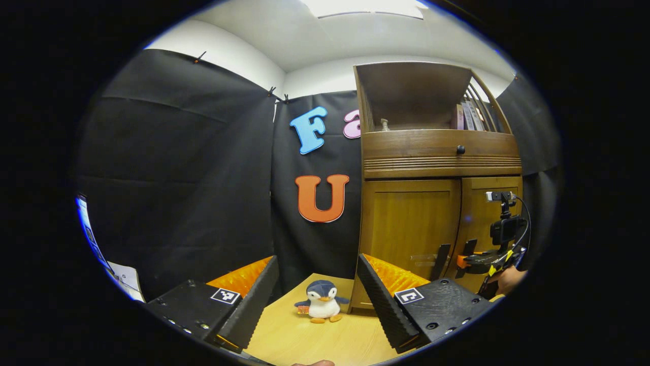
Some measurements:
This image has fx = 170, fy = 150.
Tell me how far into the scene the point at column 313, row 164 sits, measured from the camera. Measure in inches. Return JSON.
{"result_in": 37.4}

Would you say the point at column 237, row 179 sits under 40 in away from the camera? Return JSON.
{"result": true}

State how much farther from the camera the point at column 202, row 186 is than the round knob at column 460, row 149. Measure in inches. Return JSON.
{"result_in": 10.0}

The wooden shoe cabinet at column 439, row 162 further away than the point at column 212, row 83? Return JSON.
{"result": false}

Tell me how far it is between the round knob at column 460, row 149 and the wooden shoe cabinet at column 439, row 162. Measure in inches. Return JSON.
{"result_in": 3.1}

